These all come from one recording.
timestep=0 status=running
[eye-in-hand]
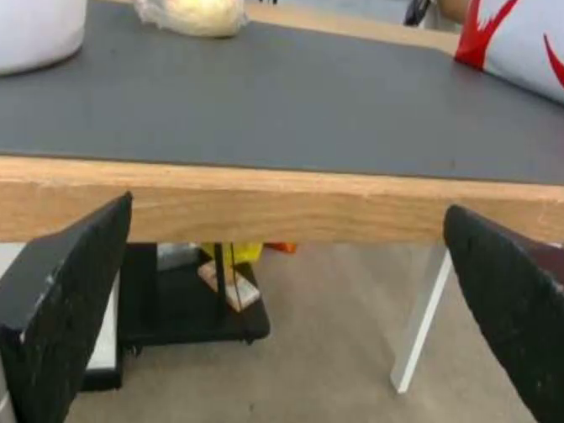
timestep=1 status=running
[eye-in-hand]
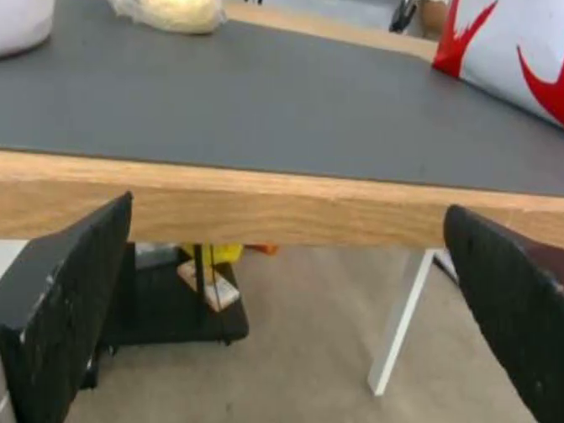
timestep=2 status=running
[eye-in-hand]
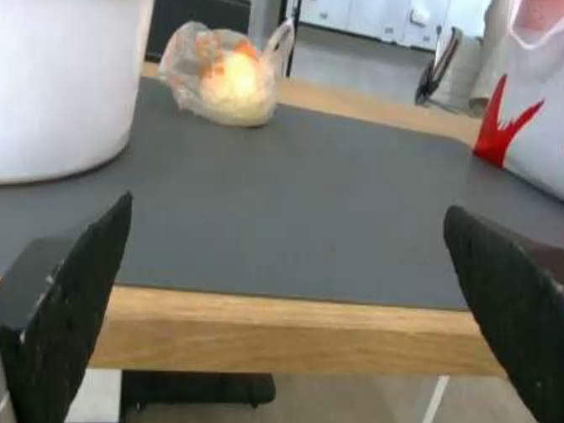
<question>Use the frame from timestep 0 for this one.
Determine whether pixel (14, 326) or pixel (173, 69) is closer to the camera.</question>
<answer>pixel (14, 326)</answer>
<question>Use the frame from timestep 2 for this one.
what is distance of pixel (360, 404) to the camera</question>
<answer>approximately 1356 millimeters</answer>
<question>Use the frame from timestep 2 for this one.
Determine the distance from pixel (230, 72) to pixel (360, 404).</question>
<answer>approximately 1160 millimeters</answer>
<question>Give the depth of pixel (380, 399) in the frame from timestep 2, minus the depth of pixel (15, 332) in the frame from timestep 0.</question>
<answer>1333 millimeters</answer>
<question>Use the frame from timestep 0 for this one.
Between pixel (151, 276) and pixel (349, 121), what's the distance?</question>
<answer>approximately 1157 millimeters</answer>
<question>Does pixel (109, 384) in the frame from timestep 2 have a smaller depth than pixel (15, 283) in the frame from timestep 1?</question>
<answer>nope</answer>
